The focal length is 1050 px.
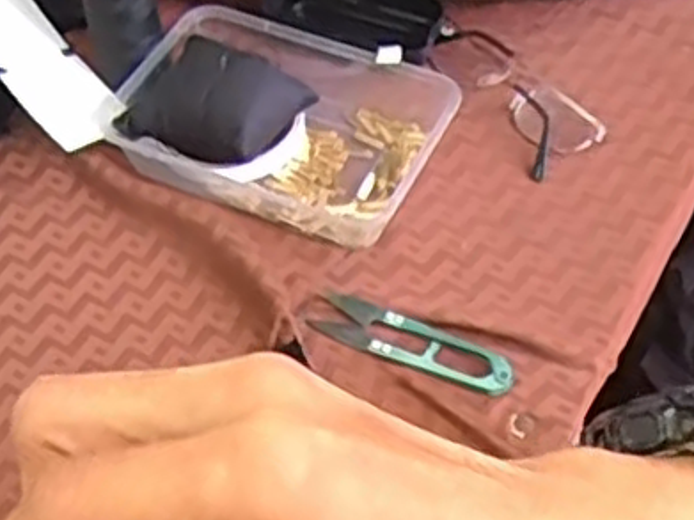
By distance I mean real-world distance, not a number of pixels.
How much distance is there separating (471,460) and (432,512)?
0.022m

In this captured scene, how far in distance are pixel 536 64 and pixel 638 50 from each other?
0.064 m

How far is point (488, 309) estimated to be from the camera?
52.8cm

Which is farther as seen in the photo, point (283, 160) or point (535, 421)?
point (283, 160)

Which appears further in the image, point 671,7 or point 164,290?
point 671,7

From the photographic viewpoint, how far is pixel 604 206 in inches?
22.22

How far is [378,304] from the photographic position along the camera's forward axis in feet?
1.731

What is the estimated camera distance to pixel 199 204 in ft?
1.824

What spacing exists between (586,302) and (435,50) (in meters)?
0.197

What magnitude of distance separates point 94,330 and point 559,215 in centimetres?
25.1

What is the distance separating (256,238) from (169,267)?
4.8 cm

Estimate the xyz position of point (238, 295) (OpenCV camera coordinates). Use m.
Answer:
(-0.054, 0.018, 0.525)

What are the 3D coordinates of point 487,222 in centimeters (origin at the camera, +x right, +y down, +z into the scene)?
(7.4, -2.0, 55.8)

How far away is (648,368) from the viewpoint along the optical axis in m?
0.604

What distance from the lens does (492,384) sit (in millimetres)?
499

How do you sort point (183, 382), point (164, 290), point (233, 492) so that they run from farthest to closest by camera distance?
point (164, 290) > point (183, 382) > point (233, 492)

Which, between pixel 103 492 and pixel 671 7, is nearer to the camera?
pixel 103 492

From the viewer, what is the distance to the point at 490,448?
0.473 metres

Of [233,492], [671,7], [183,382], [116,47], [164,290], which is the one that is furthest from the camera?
[671,7]

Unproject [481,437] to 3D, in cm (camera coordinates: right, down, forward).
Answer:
(6.1, 8.0, 47.5)

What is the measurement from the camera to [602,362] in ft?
1.670

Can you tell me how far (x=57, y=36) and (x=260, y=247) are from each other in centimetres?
19.7

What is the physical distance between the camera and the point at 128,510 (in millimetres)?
203
